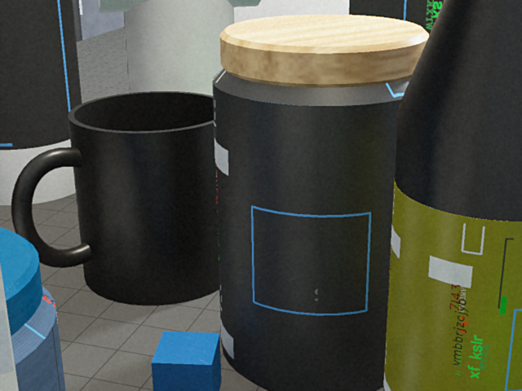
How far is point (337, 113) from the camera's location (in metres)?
0.28

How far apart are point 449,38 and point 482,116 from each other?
0.080 ft

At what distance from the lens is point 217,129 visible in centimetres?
31.5

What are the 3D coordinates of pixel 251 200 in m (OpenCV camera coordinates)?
(-0.004, 0.002, 0.304)

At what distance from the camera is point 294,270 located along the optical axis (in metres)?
0.30

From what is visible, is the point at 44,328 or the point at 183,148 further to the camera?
the point at 183,148

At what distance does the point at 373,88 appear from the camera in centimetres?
28.4

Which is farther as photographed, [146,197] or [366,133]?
[146,197]

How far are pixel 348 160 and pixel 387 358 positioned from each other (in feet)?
0.24

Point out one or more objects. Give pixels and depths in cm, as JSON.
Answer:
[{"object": "block", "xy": [187, 362], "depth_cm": 31.6}]

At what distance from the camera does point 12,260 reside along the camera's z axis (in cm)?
23.9

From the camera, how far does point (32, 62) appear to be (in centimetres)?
51.7

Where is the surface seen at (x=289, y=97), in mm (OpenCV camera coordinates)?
(10, -35, 283)

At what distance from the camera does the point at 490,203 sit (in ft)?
0.70

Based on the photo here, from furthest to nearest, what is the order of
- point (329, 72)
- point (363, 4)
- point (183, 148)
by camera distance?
point (363, 4), point (183, 148), point (329, 72)

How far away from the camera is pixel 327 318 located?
1.016ft

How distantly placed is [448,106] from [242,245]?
0.407ft

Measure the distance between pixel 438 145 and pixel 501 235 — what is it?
3.0 cm
